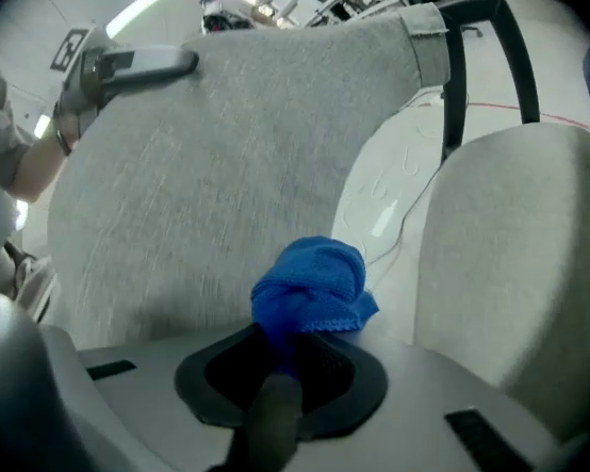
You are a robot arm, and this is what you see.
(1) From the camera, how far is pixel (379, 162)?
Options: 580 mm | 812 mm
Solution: 812 mm
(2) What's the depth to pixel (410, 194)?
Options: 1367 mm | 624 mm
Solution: 624 mm
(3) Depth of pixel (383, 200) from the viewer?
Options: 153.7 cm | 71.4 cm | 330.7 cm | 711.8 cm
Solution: 71.4 cm
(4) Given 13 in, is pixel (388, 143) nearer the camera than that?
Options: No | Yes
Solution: No
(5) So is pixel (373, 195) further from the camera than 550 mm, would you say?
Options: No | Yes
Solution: Yes
